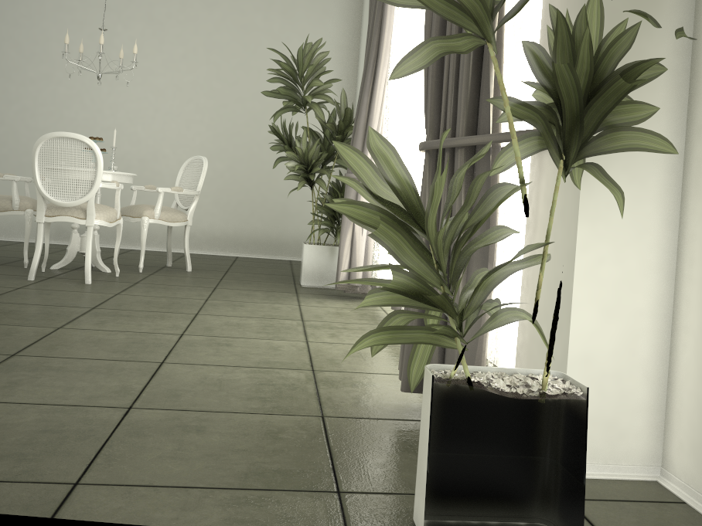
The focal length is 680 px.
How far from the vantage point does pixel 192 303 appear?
4391 mm

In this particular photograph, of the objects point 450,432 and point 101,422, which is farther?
point 101,422

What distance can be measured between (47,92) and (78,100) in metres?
0.36

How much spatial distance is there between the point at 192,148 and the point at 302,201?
144 cm

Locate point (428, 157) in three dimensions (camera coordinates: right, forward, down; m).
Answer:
(0.27, 2.36, -0.37)

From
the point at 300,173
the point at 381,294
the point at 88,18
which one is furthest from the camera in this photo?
the point at 88,18

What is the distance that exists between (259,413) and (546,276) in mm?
1020

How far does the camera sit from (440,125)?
239 cm

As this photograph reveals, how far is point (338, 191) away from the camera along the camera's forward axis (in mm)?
5570

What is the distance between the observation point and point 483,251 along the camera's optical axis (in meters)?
2.23

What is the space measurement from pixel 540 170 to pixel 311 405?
1.11m

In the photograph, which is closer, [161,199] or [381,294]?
[381,294]

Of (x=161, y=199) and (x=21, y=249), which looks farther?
(x=21, y=249)

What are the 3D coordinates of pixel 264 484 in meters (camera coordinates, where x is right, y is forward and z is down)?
(-0.21, 1.73, 0.54)

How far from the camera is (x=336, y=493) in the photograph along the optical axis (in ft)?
5.63

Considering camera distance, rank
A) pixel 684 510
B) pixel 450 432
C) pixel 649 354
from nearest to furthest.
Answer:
pixel 450 432 < pixel 684 510 < pixel 649 354

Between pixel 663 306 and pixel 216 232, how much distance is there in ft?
21.8

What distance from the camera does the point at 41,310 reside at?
148 inches

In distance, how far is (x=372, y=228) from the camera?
1.59m

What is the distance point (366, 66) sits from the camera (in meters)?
4.78

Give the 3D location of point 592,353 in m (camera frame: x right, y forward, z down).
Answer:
(0.68, 1.94, 0.25)

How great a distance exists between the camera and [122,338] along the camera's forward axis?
3229 millimetres

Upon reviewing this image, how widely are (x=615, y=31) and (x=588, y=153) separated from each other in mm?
340
